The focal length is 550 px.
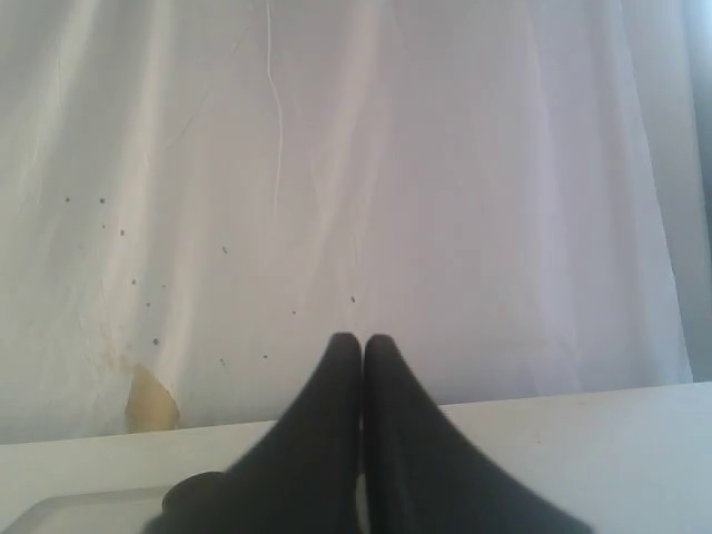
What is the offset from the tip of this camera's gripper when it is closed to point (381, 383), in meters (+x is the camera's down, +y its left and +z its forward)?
(-0.010, -0.003, -0.027)

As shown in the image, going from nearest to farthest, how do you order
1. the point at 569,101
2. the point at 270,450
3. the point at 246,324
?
the point at 270,450
the point at 569,101
the point at 246,324

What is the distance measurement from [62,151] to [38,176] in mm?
63

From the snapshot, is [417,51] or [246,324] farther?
[246,324]

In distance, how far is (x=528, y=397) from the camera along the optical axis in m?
0.79

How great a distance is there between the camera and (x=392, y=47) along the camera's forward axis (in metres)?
0.75

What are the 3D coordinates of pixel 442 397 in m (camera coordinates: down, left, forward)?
(0.230, -0.130, 0.819)

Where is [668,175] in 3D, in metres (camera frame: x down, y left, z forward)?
(-0.090, -0.413, 0.730)

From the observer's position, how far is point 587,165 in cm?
73.8

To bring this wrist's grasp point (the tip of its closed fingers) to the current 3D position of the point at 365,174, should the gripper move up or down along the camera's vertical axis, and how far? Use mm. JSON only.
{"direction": "up", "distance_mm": 133}

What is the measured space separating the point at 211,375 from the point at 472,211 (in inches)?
19.45

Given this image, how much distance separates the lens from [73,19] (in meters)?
0.85

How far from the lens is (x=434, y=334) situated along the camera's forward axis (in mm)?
805

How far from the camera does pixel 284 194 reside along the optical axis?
81.5cm

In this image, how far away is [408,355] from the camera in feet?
2.69

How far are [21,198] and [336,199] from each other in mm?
536

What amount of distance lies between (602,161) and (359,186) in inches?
12.89

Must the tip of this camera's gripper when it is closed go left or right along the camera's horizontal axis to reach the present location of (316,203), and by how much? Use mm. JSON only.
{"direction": "left", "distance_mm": 58}

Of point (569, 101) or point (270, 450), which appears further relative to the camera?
point (569, 101)

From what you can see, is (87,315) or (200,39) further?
(87,315)

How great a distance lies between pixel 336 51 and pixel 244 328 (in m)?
0.44

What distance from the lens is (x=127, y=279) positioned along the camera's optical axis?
35.55 inches

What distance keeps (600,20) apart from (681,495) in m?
0.56

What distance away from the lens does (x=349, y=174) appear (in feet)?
2.59

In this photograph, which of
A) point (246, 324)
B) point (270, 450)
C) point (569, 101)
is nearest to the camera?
point (270, 450)

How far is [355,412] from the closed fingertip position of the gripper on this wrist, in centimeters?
3.3

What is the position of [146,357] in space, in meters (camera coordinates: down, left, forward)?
(0.191, 0.347, 0.920)
